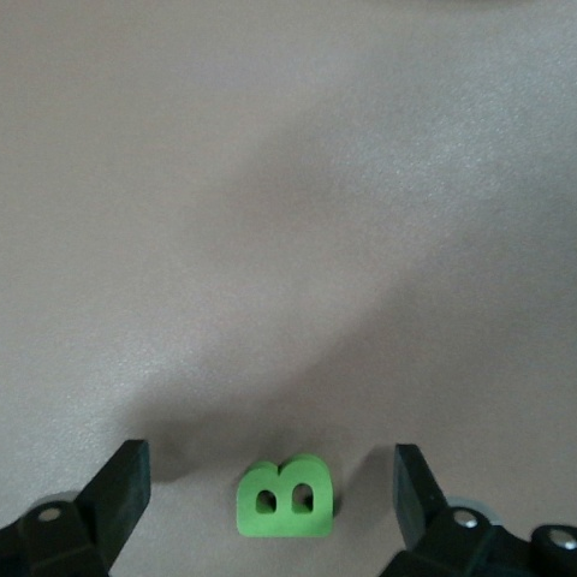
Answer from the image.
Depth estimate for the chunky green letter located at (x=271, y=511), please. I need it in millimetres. 151mm
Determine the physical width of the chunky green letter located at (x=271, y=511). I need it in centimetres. 3.1cm
